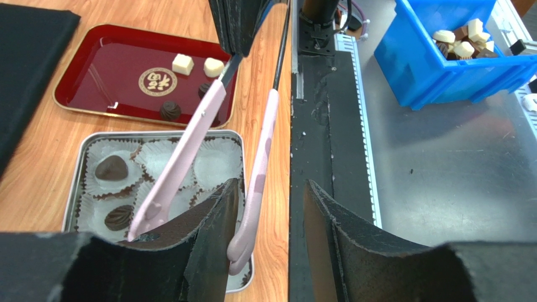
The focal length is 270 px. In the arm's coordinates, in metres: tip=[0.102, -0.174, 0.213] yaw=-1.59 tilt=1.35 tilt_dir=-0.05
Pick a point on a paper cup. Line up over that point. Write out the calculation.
Paper cup: at (105, 148)
Where the gripper would land: (247, 245)
Offset right in the picture ~ -0.179 m
Offset up in the picture ~ 0.102 m
Picture right, in the arm's axes = (cos(yaw), sin(yaw)) = (cos(-1.59), sin(-1.59)) = (-0.019, -1.000)
Picture up, in the arm's axes = (-sin(yaw), cos(yaw)) = (1.000, -0.019)
Move = offset right * picture right + offset up * picture up = -0.179 * (-0.019, -1.000) + 0.102 * (1.000, -0.019) = (0.105, 0.177) m
Goal = tip + move = (0.102, -0.174) + (0.105, 0.177) = (0.207, 0.003) m
Length of the move = sqrt(0.105**2 + 0.177**2) = 0.206 m
Already lined up (within 0.02 m)? 0.206 >= 0.02, so no
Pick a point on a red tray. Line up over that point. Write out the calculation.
Red tray: at (123, 55)
Where the gripper would land: (247, 245)
Offset right in the picture ~ -0.210 m
Offset up in the picture ~ 0.279 m
Picture right, in the arm's axes = (cos(yaw), sin(yaw)) = (cos(-1.59), sin(-1.59)) = (-0.019, -1.000)
Picture up, in the arm's axes = (-sin(yaw), cos(yaw)) = (1.000, -0.019)
Move = offset right * picture right + offset up * picture up = -0.210 * (-0.019, -1.000) + 0.279 * (1.000, -0.019) = (0.283, 0.205) m
Goal = tip + move = (0.102, -0.174) + (0.283, 0.205) = (0.385, 0.031) m
Length of the move = sqrt(0.283**2 + 0.205**2) = 0.349 m
Already lined up (within 0.02 m)? 0.349 >= 0.02, so no
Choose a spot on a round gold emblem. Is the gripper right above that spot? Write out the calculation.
Round gold emblem: at (157, 81)
Where the gripper would land: (247, 245)
Offset right in the picture ~ -0.151 m
Offset up in the picture ~ 0.235 m
Picture right, in the arm's axes = (cos(yaw), sin(yaw)) = (cos(-1.59), sin(-1.59)) = (-0.019, -1.000)
Picture up, in the arm's axes = (-sin(yaw), cos(yaw)) = (1.000, -0.019)
Move = offset right * picture right + offset up * picture up = -0.151 * (-0.019, -1.000) + 0.235 * (1.000, -0.019) = (0.238, 0.147) m
Goal = tip + move = (0.102, -0.174) + (0.238, 0.147) = (0.340, -0.027) m
Length of the move = sqrt(0.238**2 + 0.147**2) = 0.280 m
Lined up (within 0.02 m)? 0.280 >= 0.02, so no
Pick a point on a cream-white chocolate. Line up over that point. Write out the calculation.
Cream-white chocolate: at (213, 66)
Where the gripper would land: (247, 245)
Offset right in the picture ~ -0.069 m
Offset up in the picture ~ 0.266 m
Picture right, in the arm's axes = (cos(yaw), sin(yaw)) = (cos(-1.59), sin(-1.59)) = (-0.019, -1.000)
Picture up, in the arm's axes = (-sin(yaw), cos(yaw)) = (1.000, -0.019)
Move = offset right * picture right + offset up * picture up = -0.069 * (-0.019, -1.000) + 0.266 * (1.000, -0.019) = (0.267, 0.064) m
Goal = tip + move = (0.102, -0.174) + (0.267, 0.064) = (0.369, -0.110) m
Length of the move = sqrt(0.267**2 + 0.064**2) = 0.275 m
Already lined up (within 0.02 m)? 0.275 >= 0.02, so no
